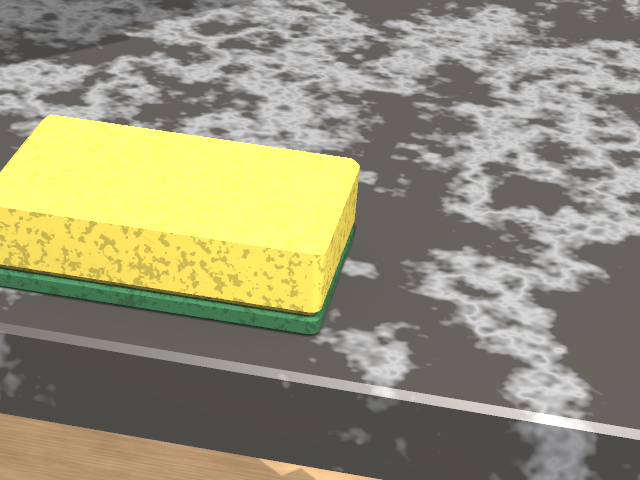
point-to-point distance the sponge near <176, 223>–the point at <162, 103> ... 156 millimetres
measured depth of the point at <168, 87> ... 717 millimetres
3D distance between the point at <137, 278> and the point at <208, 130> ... 134 millimetres
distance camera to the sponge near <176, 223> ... 554 millimetres
